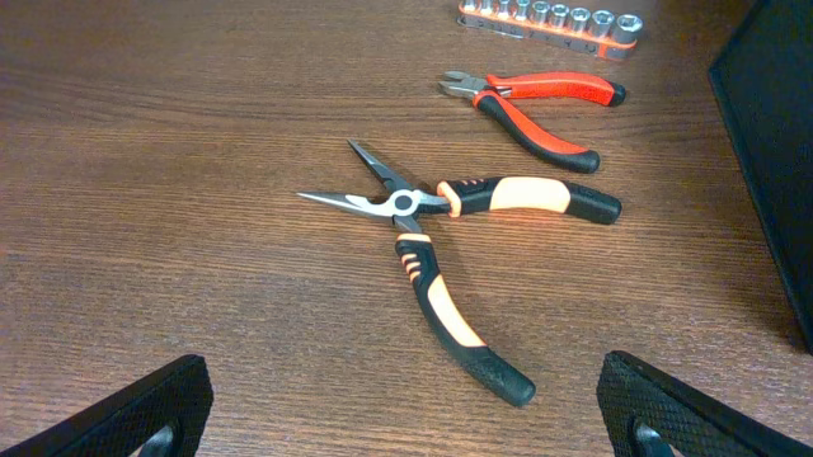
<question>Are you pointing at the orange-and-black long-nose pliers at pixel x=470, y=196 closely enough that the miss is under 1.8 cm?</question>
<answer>no</answer>
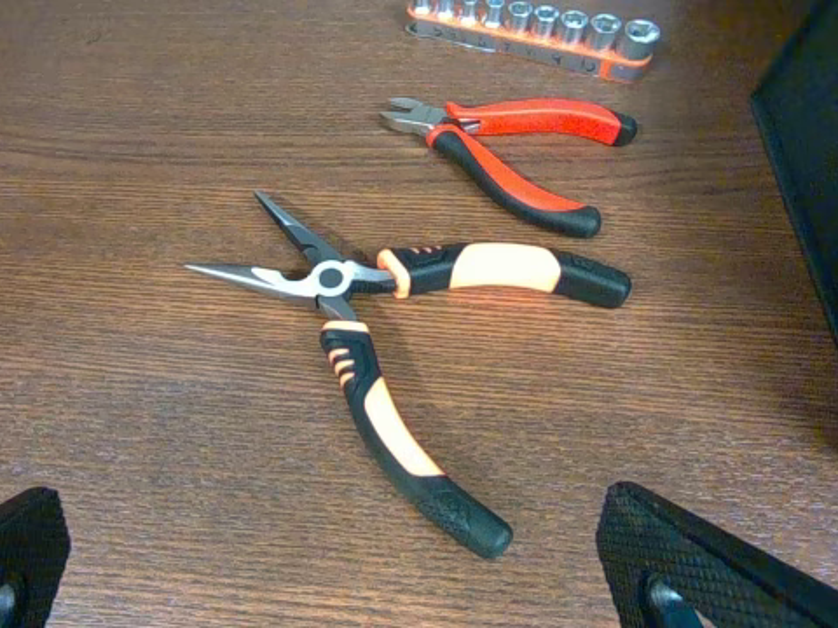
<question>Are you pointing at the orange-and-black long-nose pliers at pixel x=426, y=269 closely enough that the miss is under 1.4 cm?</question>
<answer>no</answer>
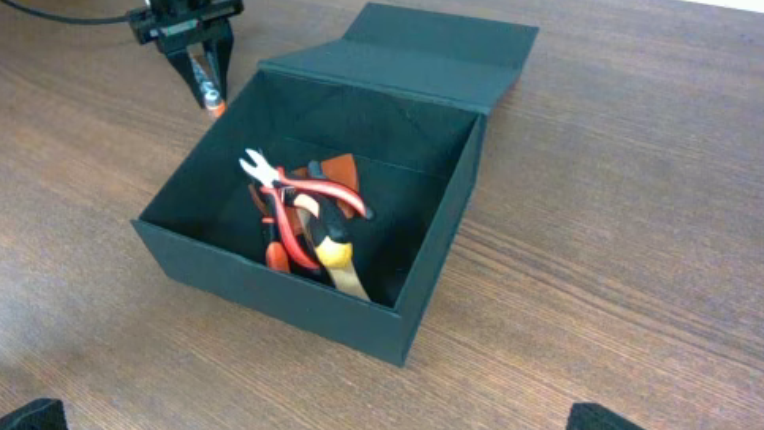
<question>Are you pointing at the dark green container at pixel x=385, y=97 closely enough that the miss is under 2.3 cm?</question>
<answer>no</answer>
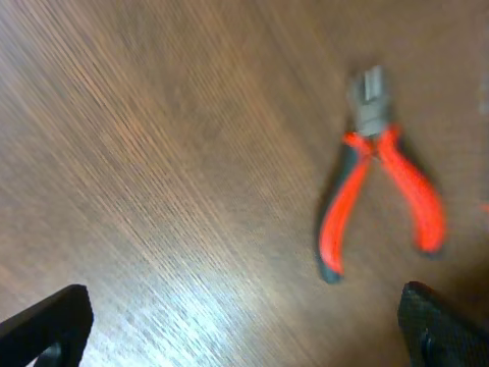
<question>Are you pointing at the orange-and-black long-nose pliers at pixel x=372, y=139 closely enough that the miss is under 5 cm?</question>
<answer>no</answer>
